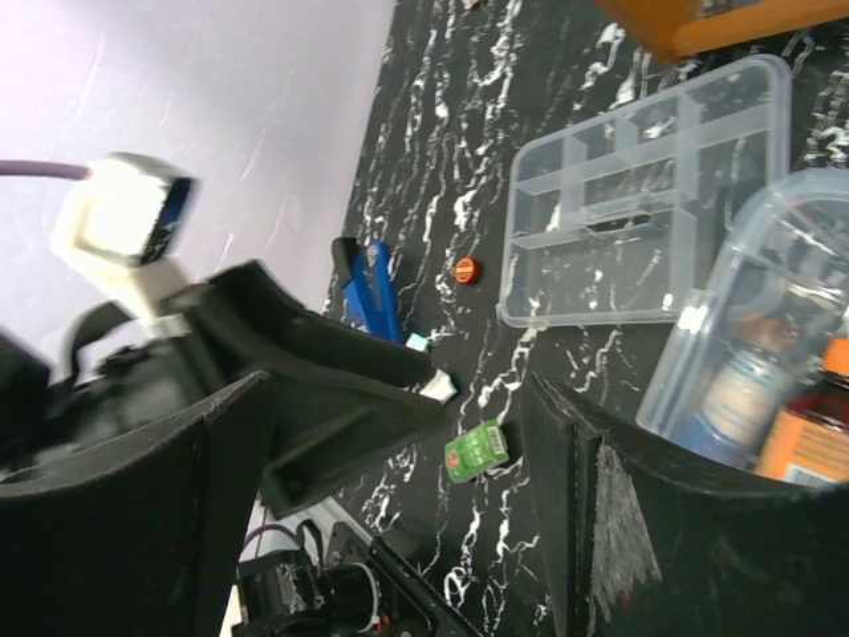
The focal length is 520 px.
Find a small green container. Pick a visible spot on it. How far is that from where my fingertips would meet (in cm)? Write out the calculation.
Where the fingertips would meet: pixel (397, 382), depth ≈ 14.9 cm
Small green container: pixel (479, 450), depth ≈ 42.7 cm
Forward = object depth - fingertip depth = 42.7 - 14.9 = 27.8 cm
Right of the fingertips ≈ 5.2 cm
Down from the fingertips ≈ 8.7 cm
Total distance = √(forward² + right² + down²) = √(27.8² + 5.2² + 8.7²) = 29.6 cm
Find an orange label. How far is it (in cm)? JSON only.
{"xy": [805, 451], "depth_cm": 23.3}
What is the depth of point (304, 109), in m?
0.71
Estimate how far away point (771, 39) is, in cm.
31.8
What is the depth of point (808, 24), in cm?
28.8
